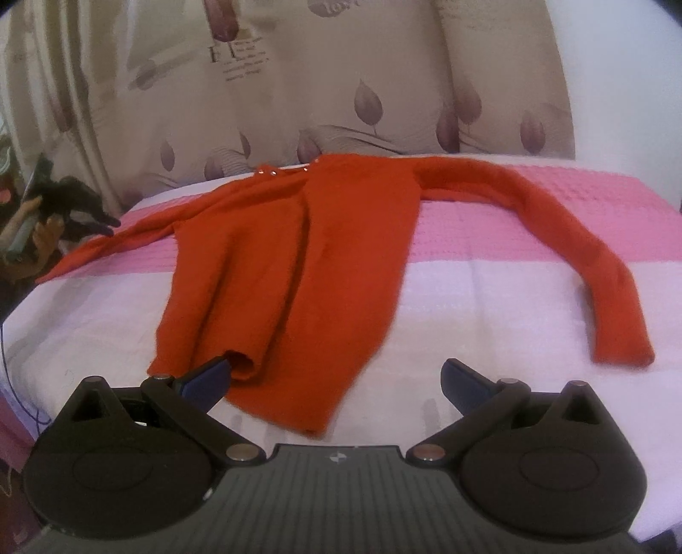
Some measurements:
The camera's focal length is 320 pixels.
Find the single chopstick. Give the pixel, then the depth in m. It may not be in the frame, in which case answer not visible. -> not visible
